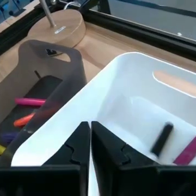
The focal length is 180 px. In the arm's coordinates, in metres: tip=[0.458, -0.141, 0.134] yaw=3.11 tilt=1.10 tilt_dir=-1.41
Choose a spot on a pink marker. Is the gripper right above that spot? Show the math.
Pink marker: pixel (191, 148)
Where the gripper would land: (124, 183)
Error right in the picture ≈ 0.079 m
Error up in the picture ≈ 0.028 m
Picture right, in the arm's axes = (cos(yaw), sin(yaw)) = (cos(3.11), sin(3.11)) = (-1.000, 0.032)
Picture up, in the arm's axes = (-sin(yaw), cos(yaw)) = (-0.032, -1.000)
Move = error right · picture right + error up · picture up = 0.079 · (-1.000, 0.032) + 0.028 · (-0.032, -1.000) = (-0.080, -0.025) m
Target = tip + move = (0.458, -0.141) + (-0.080, -0.025) = (0.378, -0.166) m
Length of the move = √((-0.080)² + (-0.025)²) = 0.084 m
Lined up (within 0.02 m)? 0.084 ≥ 0.02, so no
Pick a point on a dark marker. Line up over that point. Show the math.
Dark marker: pixel (162, 138)
Where the gripper would land: (124, 183)
Error right in the picture ≈ 0.055 m
Error up in the picture ≈ 0.046 m
Picture right, in the arm's axes = (cos(yaw), sin(yaw)) = (cos(3.11), sin(3.11)) = (-1.000, 0.032)
Picture up, in the arm's axes = (-sin(yaw), cos(yaw)) = (-0.032, -1.000)
Move = error right · picture right + error up · picture up = 0.055 · (-1.000, 0.032) + 0.046 · (-0.032, -1.000) = (-0.056, -0.044) m
Target = tip + move = (0.458, -0.141) + (-0.056, -0.044) = (0.402, -0.185) m
Length of the move = √((-0.056)² + (-0.044)²) = 0.071 m
Lined up before the move (within 0.02 m)? 0.071 ≥ 0.02, so no
